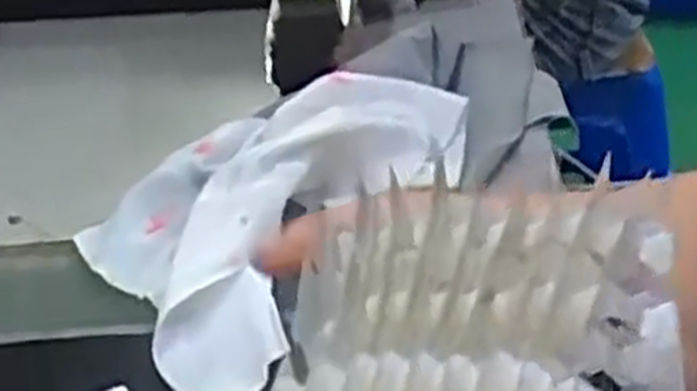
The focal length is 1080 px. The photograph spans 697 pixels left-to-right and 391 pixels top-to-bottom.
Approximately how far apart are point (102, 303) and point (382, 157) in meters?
0.132

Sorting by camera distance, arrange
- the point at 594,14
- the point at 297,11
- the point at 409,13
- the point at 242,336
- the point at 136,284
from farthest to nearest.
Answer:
the point at 594,14 > the point at 409,13 > the point at 297,11 > the point at 136,284 > the point at 242,336

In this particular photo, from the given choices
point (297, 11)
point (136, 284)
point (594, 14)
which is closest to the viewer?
point (136, 284)

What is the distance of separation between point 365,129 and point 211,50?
0.210 m

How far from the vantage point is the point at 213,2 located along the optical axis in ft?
2.192

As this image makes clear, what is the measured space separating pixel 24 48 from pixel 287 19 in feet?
0.739

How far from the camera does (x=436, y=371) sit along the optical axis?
0.217m

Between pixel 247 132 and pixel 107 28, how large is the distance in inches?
8.99

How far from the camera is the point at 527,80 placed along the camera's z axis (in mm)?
551

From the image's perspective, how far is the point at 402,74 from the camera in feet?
1.667

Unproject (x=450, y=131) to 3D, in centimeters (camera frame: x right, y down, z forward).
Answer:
(4.6, -2.9, 48.4)

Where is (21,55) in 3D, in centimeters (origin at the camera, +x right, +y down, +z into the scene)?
(-19.8, -8.5, 66.5)

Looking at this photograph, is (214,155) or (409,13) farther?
(409,13)

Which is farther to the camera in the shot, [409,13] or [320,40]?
[409,13]

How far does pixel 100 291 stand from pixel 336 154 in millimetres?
111

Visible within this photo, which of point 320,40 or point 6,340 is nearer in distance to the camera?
point 6,340

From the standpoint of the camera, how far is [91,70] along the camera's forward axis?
2.172 ft

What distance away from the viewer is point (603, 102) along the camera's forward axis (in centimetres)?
144.8

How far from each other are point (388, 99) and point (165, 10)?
24.0cm

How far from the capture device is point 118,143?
24.87 inches

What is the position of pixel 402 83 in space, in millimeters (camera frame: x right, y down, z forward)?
(25, -52, 497)

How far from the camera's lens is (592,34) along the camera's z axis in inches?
53.62

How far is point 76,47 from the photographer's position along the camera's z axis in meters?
0.673
